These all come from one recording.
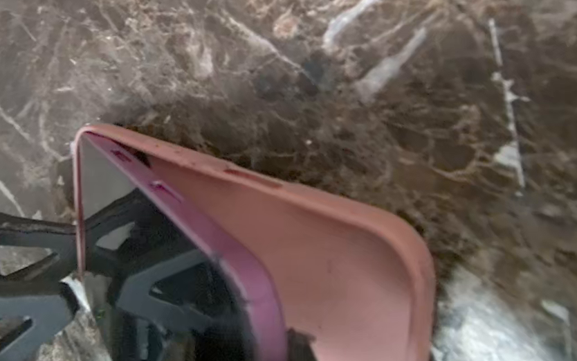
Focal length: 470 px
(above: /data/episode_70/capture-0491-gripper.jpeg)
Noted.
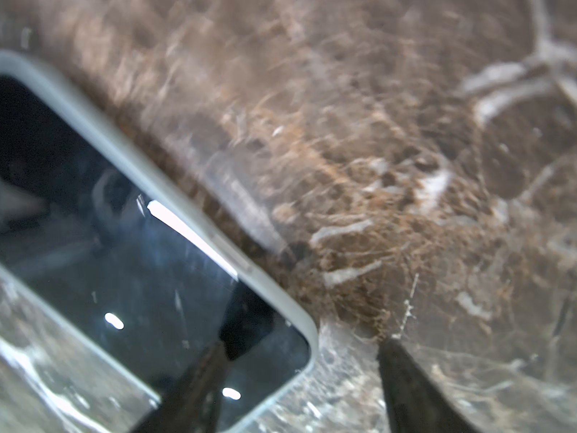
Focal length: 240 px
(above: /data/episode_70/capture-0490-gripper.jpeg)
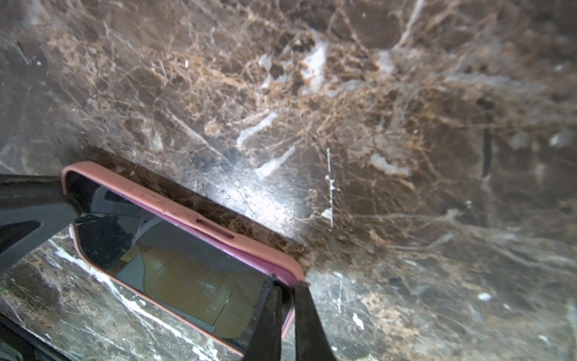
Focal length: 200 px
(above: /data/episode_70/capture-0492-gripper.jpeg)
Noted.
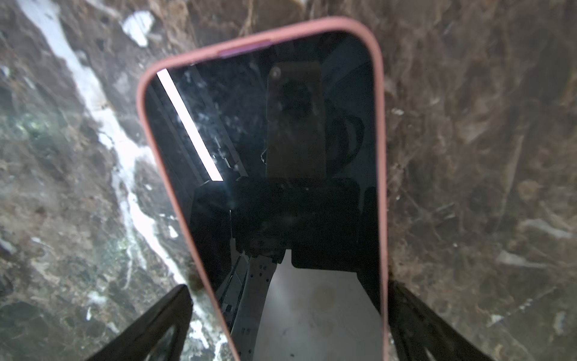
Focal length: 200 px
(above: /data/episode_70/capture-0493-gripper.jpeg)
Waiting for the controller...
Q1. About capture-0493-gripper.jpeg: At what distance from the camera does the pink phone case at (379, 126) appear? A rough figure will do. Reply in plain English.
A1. It's about 7 cm away.

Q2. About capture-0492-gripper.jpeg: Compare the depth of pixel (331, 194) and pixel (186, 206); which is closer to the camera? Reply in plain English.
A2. It looks like pixel (331, 194) is nearer.

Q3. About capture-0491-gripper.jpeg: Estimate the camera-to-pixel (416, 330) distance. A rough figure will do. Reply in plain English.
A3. Estimated at 12 cm.

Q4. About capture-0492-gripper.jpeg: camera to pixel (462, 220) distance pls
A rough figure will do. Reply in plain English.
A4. Somewhere near 8 cm.

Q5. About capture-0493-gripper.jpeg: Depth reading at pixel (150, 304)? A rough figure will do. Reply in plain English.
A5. Pixel (150, 304) sits about 10 cm away.

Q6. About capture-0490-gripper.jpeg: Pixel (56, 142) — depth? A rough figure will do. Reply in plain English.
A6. That's 9 cm.

